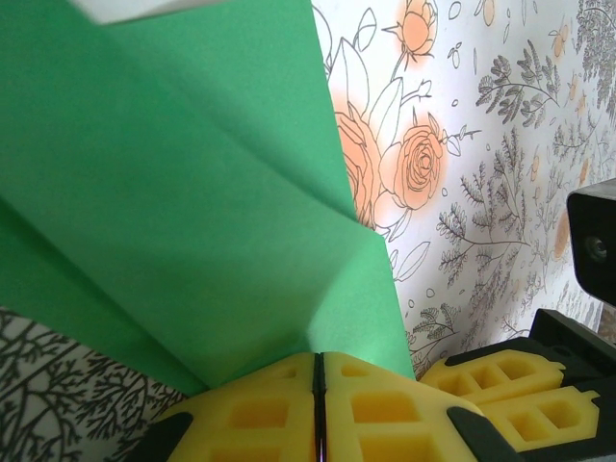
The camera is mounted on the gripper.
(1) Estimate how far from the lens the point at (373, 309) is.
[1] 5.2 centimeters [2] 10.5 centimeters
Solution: [2]
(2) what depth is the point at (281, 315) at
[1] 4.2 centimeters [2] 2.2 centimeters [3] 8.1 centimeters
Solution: [3]
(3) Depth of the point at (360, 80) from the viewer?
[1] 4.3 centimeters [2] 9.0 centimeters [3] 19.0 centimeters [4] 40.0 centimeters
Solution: [2]
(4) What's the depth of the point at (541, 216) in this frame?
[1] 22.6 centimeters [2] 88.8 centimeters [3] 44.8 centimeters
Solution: [1]
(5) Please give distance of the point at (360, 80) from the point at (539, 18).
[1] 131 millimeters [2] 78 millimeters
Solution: [1]
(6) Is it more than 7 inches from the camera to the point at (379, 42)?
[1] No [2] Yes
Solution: [1]
